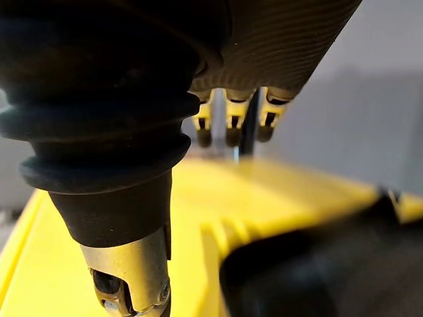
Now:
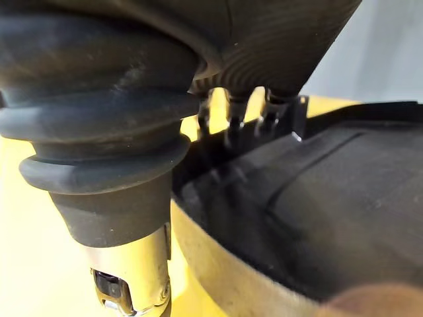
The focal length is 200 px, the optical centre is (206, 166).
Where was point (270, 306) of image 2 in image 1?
out of view
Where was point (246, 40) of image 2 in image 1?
on the gripper
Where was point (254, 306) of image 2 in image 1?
out of view
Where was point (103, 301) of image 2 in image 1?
on the gripper
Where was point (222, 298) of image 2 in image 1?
out of view
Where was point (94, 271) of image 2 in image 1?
on the gripper
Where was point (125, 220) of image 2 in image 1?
on the gripper
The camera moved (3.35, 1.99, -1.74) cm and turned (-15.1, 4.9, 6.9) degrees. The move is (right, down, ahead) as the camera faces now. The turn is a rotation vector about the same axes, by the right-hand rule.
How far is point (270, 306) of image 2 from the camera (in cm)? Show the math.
Match in image 1: out of view, so can't triangulate
Depth ≈ 7.2 cm
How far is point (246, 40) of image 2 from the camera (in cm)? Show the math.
Match in image 1: it moves with the camera, so can't triangulate
Depth ≈ 6.3 cm
